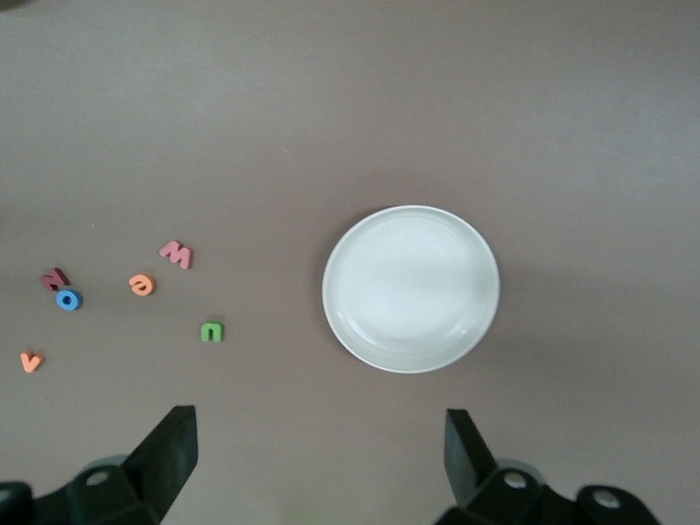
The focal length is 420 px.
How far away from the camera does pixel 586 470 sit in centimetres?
55.4

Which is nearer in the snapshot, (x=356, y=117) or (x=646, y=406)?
(x=356, y=117)

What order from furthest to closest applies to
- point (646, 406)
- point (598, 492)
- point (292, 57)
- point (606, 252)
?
1. point (646, 406)
2. point (606, 252)
3. point (292, 57)
4. point (598, 492)

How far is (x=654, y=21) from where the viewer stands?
1.416ft

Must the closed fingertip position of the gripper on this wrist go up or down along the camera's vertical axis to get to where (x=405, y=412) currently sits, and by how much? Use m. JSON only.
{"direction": "down", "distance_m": 0.130}

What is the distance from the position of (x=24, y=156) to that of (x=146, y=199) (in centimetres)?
14.1

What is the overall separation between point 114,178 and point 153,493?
44.7 cm

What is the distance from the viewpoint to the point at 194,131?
0.46 m

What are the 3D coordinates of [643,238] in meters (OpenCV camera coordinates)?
(0.335, -0.029, 0.483)

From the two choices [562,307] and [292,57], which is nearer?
[292,57]

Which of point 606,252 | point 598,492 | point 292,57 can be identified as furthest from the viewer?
point 606,252

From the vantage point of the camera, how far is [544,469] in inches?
21.85

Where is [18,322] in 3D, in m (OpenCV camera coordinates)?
(-0.413, 0.072, 0.518)

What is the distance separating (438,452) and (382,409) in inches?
3.81

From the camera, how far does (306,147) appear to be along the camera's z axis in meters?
0.47

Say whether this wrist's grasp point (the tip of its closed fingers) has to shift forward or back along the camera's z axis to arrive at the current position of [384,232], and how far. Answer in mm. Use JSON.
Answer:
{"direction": "forward", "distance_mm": 313}

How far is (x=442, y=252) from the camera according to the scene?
48.2 centimetres

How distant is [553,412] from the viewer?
0.54m

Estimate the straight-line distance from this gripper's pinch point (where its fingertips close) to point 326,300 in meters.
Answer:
0.32

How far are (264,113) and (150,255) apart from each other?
21.3 cm

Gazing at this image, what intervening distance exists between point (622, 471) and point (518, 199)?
39.4 cm

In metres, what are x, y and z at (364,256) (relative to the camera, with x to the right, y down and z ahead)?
(0.014, -0.009, 0.484)

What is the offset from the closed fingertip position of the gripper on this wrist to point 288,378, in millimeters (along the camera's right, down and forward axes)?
(-70, 84, 368)

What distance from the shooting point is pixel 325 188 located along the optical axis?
18.71 inches

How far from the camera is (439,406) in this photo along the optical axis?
537 millimetres

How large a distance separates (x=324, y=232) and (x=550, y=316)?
0.29 meters

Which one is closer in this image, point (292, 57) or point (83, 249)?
point (292, 57)
